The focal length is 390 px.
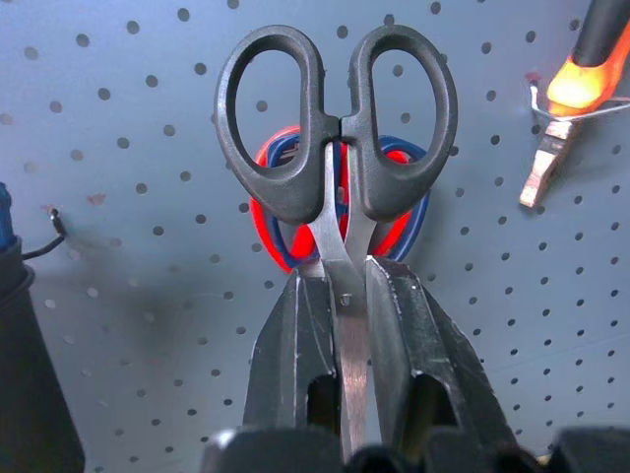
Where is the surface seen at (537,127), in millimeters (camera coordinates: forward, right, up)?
(214, 124, 62)

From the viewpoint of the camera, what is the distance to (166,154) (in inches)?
7.75

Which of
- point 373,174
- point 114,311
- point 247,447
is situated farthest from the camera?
point 114,311

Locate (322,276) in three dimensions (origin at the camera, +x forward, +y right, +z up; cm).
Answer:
(8.8, 0.2, -0.9)

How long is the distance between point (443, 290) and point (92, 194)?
8.12 inches

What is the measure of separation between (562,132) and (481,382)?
0.587ft

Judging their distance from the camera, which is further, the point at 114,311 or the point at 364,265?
the point at 114,311

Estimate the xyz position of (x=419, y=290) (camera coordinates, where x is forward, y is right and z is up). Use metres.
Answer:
(0.083, 0.023, -0.011)

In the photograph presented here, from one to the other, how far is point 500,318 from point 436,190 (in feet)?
0.332

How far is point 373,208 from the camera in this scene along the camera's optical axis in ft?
0.319

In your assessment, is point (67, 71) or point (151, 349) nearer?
point (67, 71)

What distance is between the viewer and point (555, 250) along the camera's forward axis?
0.239 m

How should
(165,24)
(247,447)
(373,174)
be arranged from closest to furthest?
(247,447) → (373,174) → (165,24)

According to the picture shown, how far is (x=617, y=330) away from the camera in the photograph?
266mm

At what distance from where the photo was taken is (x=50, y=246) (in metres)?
0.203

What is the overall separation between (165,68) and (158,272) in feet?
0.351

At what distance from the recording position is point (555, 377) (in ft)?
0.900

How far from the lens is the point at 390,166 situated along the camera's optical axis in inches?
3.85

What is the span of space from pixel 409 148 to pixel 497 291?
11.4 cm

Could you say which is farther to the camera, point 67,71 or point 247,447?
point 67,71

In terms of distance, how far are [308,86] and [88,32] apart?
5.64 inches

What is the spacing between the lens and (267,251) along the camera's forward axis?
0.714 ft

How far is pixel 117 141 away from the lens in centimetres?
19.3
